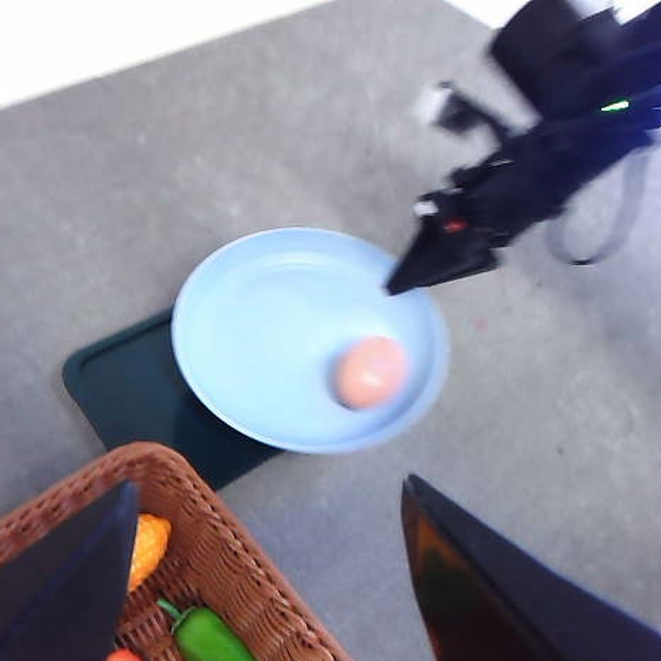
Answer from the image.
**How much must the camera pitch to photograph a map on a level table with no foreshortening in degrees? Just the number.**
40

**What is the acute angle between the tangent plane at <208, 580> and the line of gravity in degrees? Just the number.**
29

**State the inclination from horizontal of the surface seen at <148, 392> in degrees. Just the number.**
2

